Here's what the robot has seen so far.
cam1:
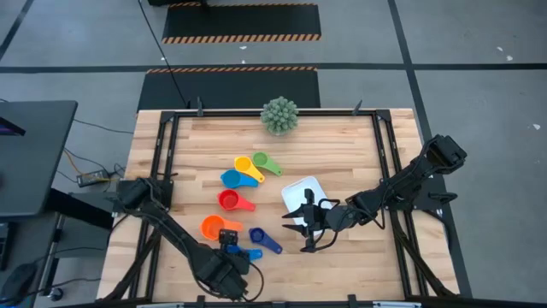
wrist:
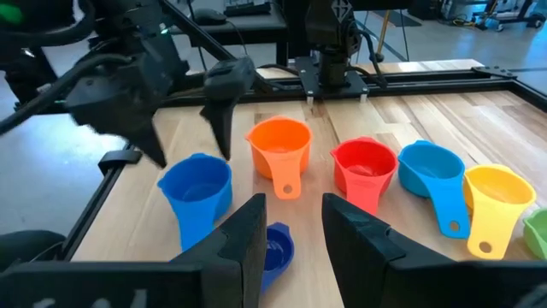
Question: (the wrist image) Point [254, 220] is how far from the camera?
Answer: 0.080 m

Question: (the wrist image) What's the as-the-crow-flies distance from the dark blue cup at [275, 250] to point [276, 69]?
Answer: 0.499 m

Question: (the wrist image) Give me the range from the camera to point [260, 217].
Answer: 0.084 m

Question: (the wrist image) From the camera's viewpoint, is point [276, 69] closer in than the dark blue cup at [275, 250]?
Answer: no

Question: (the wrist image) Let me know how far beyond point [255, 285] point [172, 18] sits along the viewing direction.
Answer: 0.375 m

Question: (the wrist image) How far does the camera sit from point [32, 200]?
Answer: 1.448 m

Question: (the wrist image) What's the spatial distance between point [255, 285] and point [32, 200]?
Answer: 1.879 m

